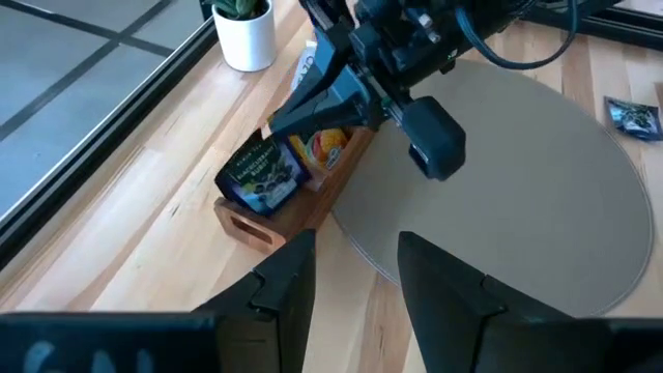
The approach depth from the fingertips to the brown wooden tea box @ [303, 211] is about 179 millimetres.
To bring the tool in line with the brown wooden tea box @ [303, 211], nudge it left.
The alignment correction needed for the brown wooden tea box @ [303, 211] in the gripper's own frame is 38 millimetres to the left and 65 millimetres down.
